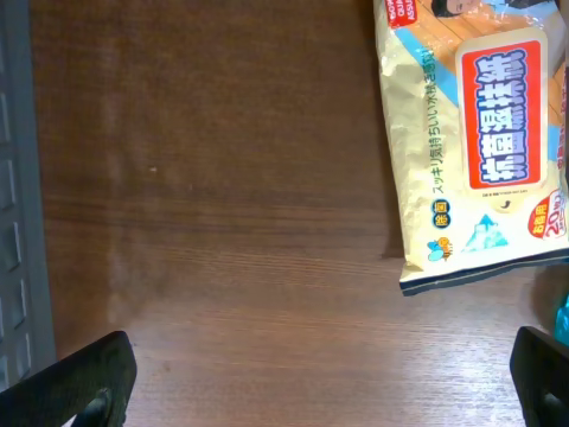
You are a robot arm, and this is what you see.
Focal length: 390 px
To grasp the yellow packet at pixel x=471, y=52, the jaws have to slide right.
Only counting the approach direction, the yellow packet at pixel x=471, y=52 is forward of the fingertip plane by 7in.
